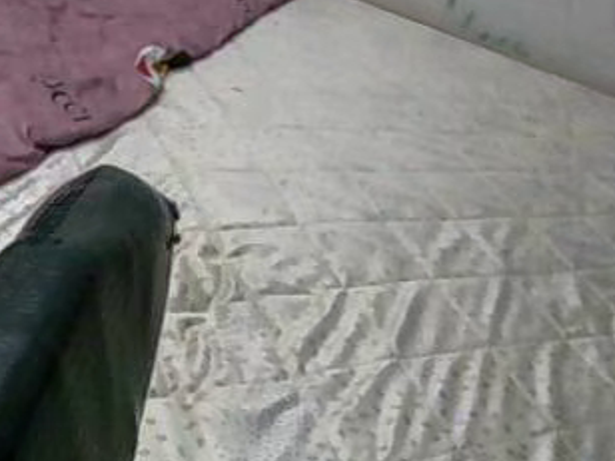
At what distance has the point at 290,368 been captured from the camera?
63.5 centimetres

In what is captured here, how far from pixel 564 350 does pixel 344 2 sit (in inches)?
31.51

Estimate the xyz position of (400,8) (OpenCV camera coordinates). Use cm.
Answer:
(16.0, -38.3, 138.5)

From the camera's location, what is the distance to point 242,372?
620 millimetres

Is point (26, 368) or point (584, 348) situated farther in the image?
point (584, 348)

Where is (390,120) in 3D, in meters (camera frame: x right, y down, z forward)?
(0.105, -0.139, 1.024)

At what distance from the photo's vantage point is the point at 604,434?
0.656 meters

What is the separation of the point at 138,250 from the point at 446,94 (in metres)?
1.087

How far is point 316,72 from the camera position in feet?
3.577

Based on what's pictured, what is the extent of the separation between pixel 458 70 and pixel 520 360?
2.060ft

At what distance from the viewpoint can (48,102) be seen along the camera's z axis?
83.3 cm

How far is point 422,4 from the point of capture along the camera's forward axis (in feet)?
4.492

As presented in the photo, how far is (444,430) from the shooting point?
24.34 inches

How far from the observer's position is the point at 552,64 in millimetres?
1334

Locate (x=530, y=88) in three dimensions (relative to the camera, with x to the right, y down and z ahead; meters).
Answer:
(0.344, -0.218, 1.233)

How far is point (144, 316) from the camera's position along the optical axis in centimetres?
9.1

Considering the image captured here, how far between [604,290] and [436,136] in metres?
0.298

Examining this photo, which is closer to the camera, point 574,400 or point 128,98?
point 574,400

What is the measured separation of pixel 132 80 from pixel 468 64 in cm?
56.3

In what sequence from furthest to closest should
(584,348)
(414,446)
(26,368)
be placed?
(584,348), (414,446), (26,368)

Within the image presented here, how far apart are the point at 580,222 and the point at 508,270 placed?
169 millimetres

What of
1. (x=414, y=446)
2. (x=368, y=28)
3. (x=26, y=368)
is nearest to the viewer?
(x=26, y=368)

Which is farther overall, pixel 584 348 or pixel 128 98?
pixel 128 98
